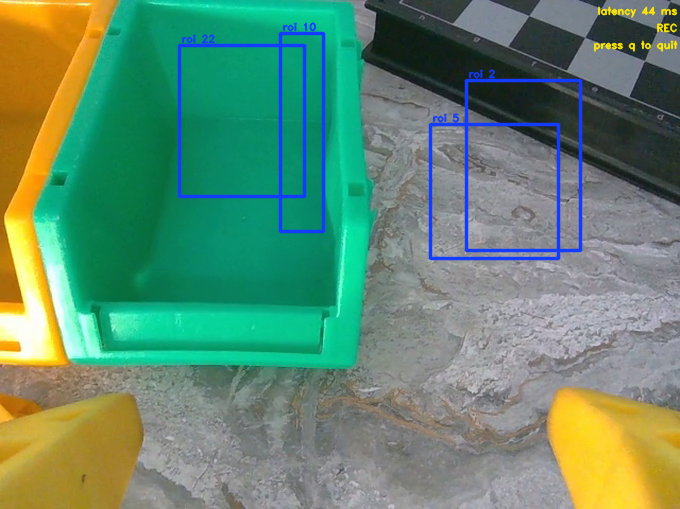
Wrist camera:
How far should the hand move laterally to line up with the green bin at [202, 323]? Left by 57mm.
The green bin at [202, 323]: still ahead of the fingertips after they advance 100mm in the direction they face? No.
